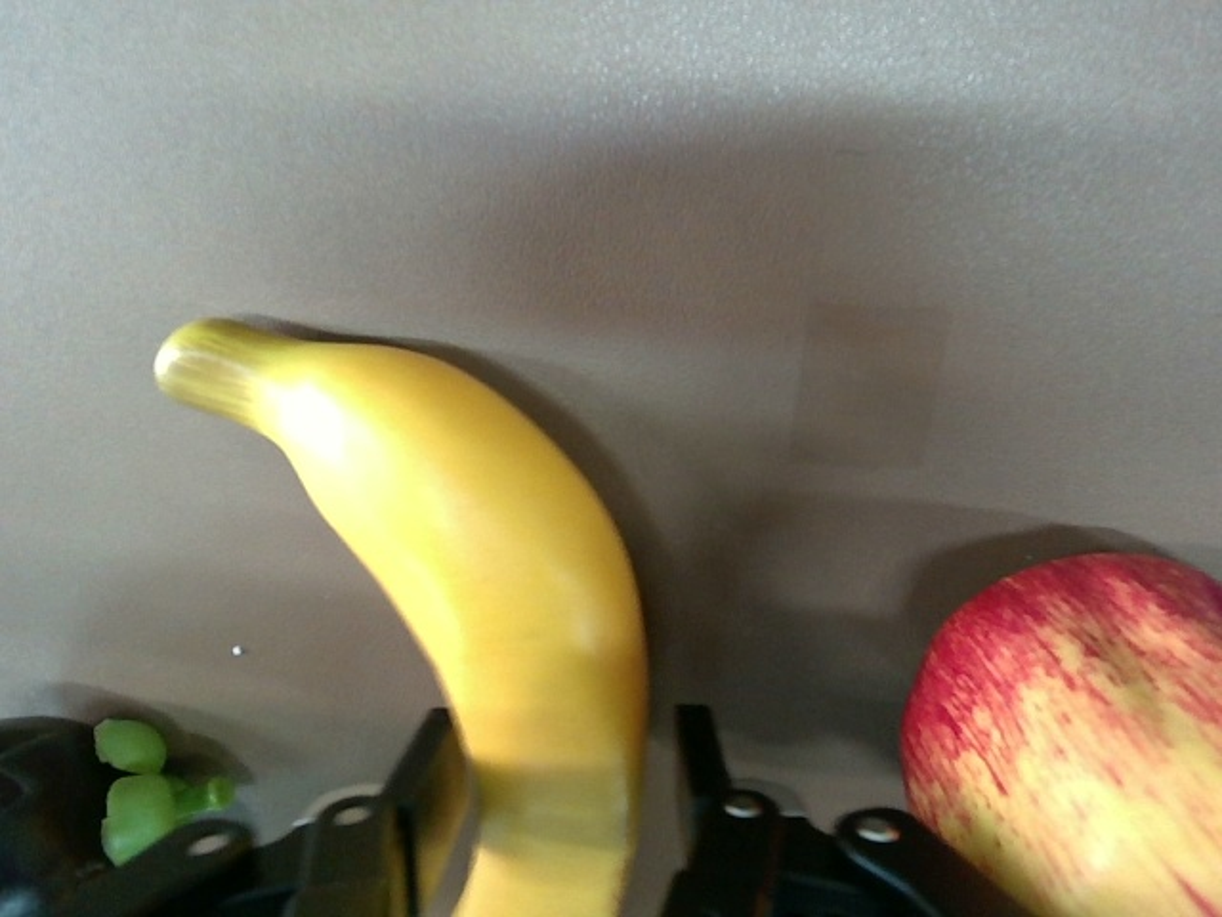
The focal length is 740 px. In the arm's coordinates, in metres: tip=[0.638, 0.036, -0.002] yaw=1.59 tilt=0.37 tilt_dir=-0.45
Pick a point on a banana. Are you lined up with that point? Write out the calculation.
Banana: pixel (478, 554)
Spot straight below the gripper: (570, 746)
Error right in the image: about -0.007 m
Error up in the image: about 0.063 m
Image right, in the arm's axes = (cos(yaw), sin(yaw)) = (cos(1.59), sin(1.59)) = (-0.019, 1.000)
Image up, in the arm's axes = (-sin(yaw), cos(yaw)) = (-1.000, -0.019)
Move = error right * image right + error up * image up = -0.007 * (-0.019, 1.000) + 0.063 * (-1.000, -0.019) = (-0.063, -0.008) m
Target = tip + move = (0.638, 0.036) + (-0.063, -0.008) = (0.575, 0.028) m
Length of the move = sqrt((-0.063)^2 + (-0.008)^2) = 0.064 m
Lined up (within 0.02 m)? 0.064 >= 0.02, so no
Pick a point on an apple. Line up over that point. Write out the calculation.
Apple: pixel (1072, 726)
Spot straight below the gripper: (570, 746)
Error right in the image: about 0.080 m
Error up in the image: about 0.048 m
Image right, in the arm's axes = (cos(yaw), sin(yaw)) = (cos(1.59), sin(1.59)) = (-0.019, 1.000)
Image up, in the arm's axes = (-sin(yaw), cos(yaw)) = (-1.000, -0.019)
Move = error right * image right + error up * image up = 0.080 * (-0.019, 1.000) + 0.048 * (-1.000, -0.019) = (-0.050, 0.079) m
Target = tip + move = (0.638, 0.036) + (-0.050, 0.079) = (0.588, 0.115) m
Length of the move = sqrt((-0.050)^2 + 0.079^2) = 0.093 m
Lined up to begin with (within 0.02 m)? 0.093 >= 0.02, so no
